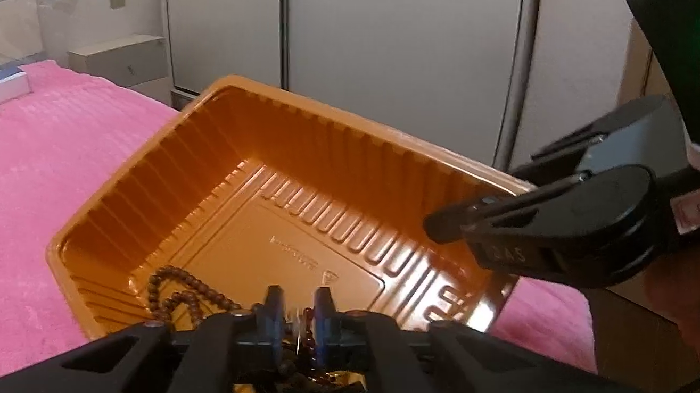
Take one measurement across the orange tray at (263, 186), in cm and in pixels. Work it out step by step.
True span ≈ 14.3 cm
Opposite edges: (285, 91), (290, 305)
Apparent span = √((290 − 285)² + (305 − 91)²) = 214 px
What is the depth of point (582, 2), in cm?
70.1
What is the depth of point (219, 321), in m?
0.097
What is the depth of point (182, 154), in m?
0.300
